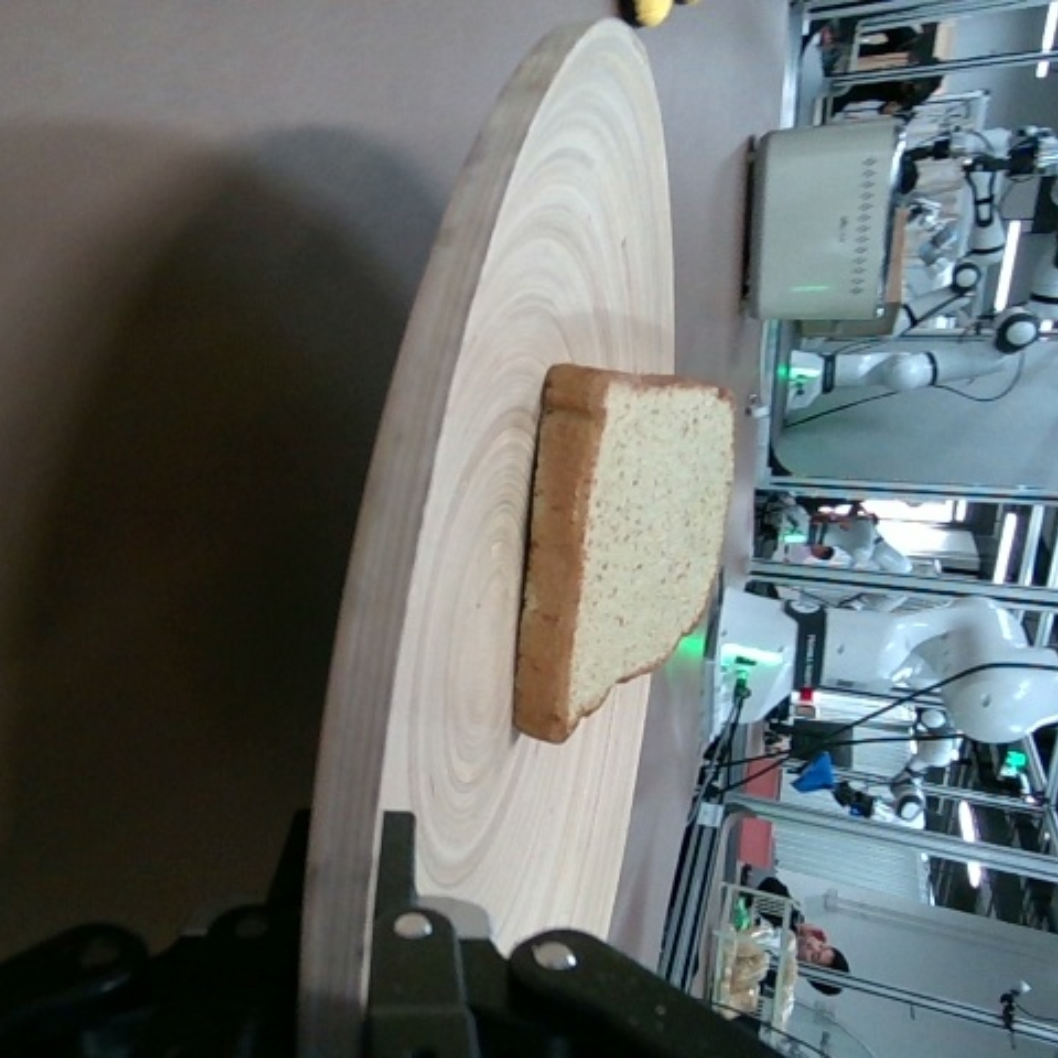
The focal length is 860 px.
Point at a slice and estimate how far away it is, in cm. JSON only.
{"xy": [631, 541], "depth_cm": 25.3}
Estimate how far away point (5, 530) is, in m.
0.14
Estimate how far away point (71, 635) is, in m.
0.15
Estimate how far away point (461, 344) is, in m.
0.12
